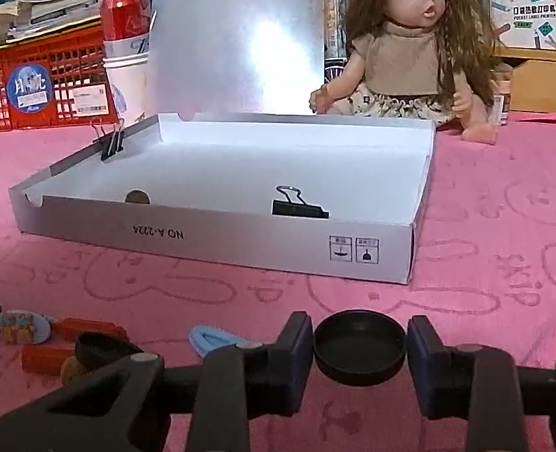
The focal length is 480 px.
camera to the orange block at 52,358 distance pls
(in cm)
Maybe 20.7 centimetres.
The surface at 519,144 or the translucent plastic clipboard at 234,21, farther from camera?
Looks like the translucent plastic clipboard at 234,21.
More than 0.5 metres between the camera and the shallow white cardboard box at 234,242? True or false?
false
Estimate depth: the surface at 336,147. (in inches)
It's roughly 18.2 inches from the lens.
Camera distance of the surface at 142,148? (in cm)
It's roughly 49.9 centimetres from the lens.
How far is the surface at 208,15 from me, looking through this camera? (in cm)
Depth: 57.6 centimetres.
